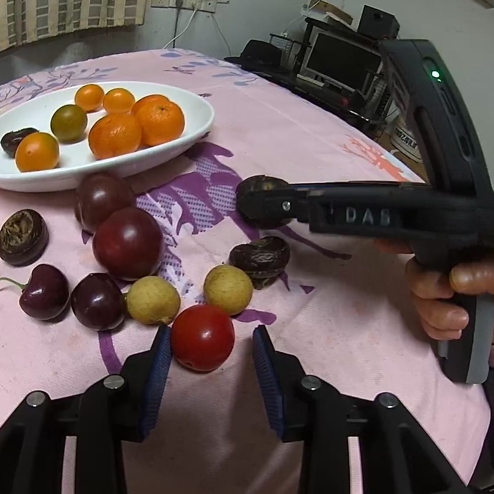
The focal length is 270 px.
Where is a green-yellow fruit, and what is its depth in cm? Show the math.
Location: (228, 288)
Endpoints: (206, 276), (250, 300)
Apparent size = √((250 - 206)² + (300 - 276)²) = 50 px
Actual size ≈ 2.5 cm
Distance = focal length × actual size / apparent size = 270 × 2.5 / 50 = 13.5 cm
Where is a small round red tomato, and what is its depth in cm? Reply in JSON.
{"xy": [202, 339], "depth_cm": 10.8}
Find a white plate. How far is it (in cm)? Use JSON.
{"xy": [68, 178], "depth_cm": 14.1}
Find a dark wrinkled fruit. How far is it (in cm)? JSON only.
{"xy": [22, 238], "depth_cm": 13.1}
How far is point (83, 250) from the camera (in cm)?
15.1
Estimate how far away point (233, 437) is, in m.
0.103
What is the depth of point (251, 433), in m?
0.105
